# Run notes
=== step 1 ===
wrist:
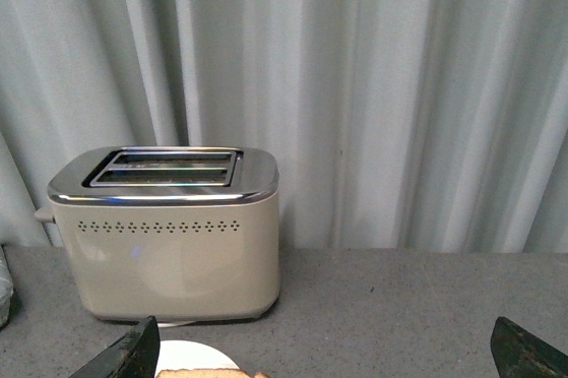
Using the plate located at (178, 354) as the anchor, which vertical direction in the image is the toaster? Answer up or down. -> Up
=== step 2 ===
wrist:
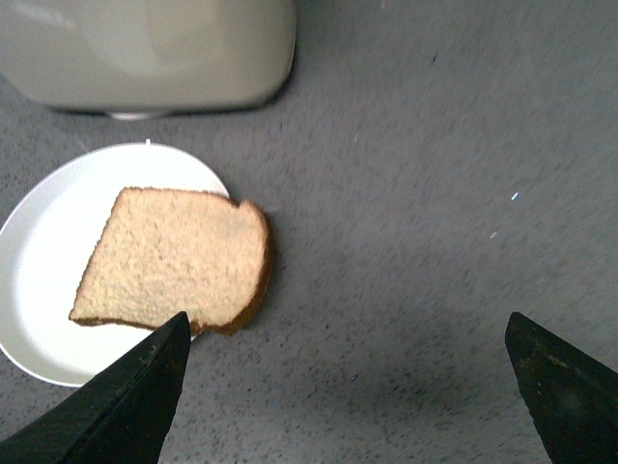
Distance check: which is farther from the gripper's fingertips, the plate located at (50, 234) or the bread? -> The plate
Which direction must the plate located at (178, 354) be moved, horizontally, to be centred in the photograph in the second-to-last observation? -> Right
